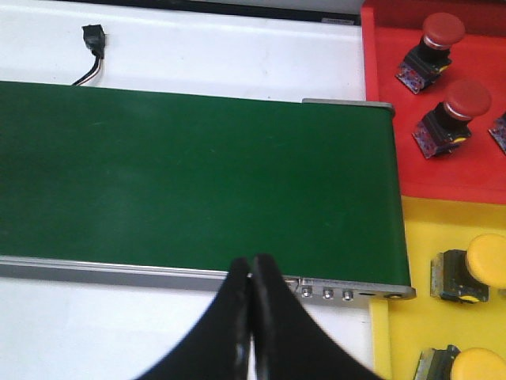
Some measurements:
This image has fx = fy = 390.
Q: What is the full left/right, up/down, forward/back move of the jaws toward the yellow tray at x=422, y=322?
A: right: 136mm, down: 149mm, forward: 162mm
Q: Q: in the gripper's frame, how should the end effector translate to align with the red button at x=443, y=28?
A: right: 173mm, up: 76mm
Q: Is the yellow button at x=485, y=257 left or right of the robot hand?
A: right
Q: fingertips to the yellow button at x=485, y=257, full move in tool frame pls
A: right: 156mm, down: 71mm, forward: 135mm
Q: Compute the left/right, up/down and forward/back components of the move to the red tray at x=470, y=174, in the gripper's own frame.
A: right: 207mm, down: 56mm, forward: 261mm
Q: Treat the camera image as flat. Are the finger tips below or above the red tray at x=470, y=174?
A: below
